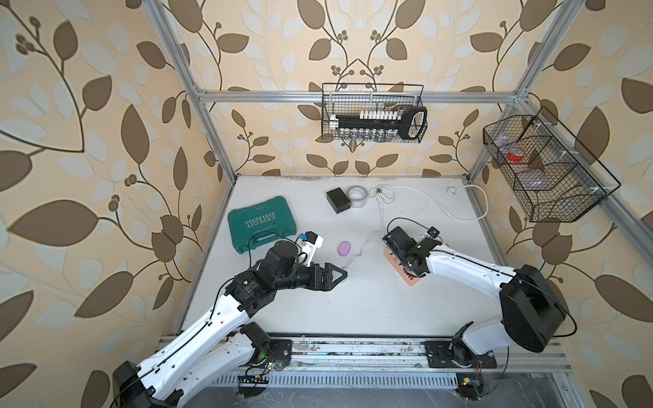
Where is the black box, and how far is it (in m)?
(340, 202), 1.079 m
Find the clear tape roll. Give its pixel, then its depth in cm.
(358, 195), 114.8 cm
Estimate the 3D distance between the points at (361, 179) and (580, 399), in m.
1.01
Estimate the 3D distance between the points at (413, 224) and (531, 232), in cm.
48.1
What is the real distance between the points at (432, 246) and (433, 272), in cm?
6.4
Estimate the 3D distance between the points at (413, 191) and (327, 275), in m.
0.71
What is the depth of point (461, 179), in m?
1.22
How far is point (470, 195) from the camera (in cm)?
117.6
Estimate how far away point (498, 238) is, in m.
1.06
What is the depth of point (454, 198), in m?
1.14
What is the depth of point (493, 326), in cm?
53.2
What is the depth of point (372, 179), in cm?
122.9
